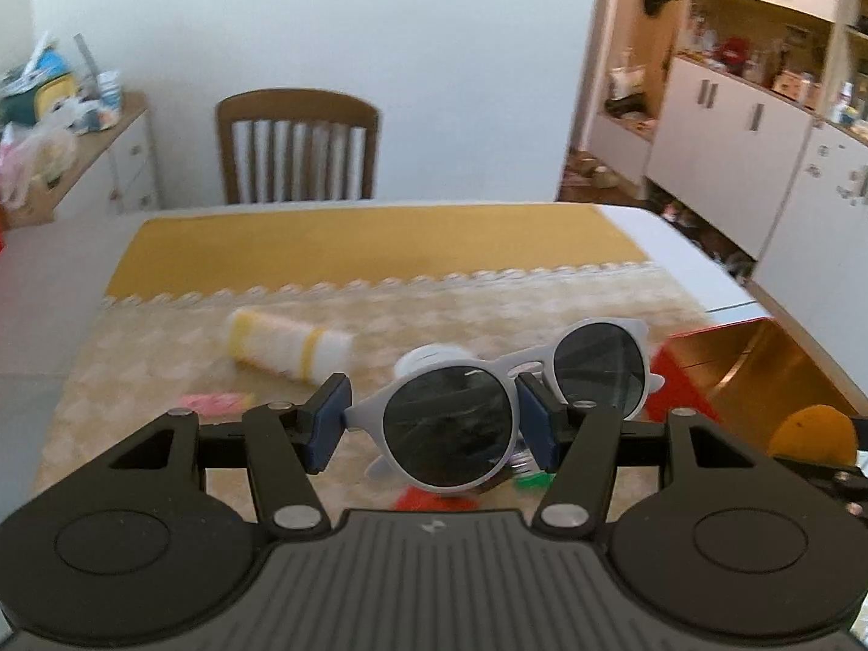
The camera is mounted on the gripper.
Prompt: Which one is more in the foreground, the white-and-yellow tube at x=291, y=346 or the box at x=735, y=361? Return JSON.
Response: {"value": "white-and-yellow tube"}

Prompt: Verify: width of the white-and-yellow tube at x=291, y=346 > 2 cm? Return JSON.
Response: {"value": true}

